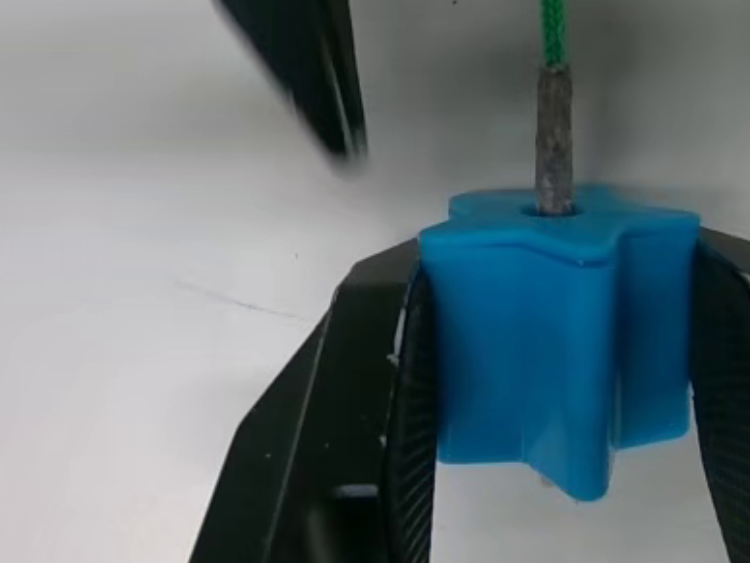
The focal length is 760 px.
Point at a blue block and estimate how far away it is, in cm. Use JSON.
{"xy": [563, 312], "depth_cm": 7.8}
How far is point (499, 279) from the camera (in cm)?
8.2
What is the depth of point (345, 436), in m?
0.062
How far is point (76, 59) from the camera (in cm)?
10.2
